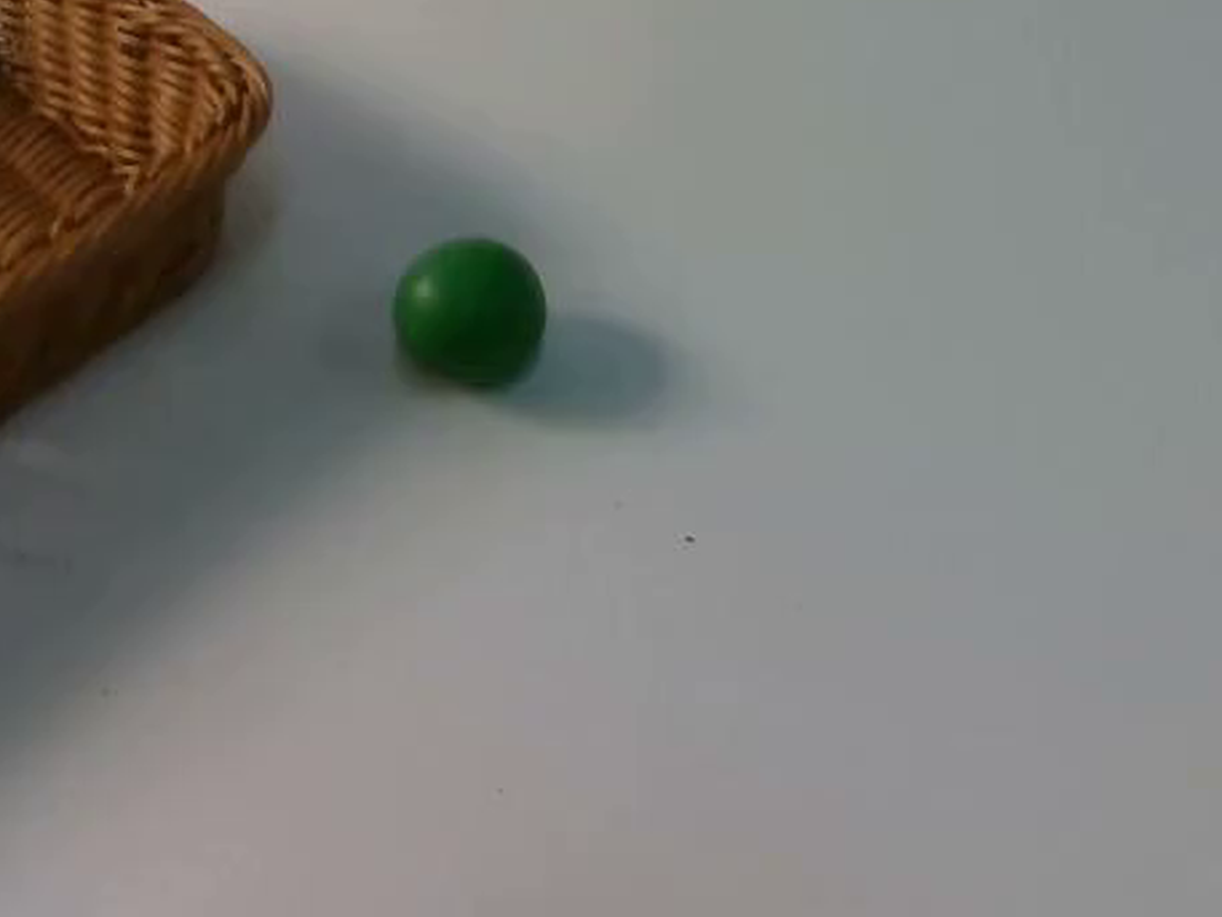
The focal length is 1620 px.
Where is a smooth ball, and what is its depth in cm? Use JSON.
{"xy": [471, 308], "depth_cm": 47.7}
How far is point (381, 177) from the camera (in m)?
0.560
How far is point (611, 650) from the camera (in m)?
0.437
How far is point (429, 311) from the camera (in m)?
0.478
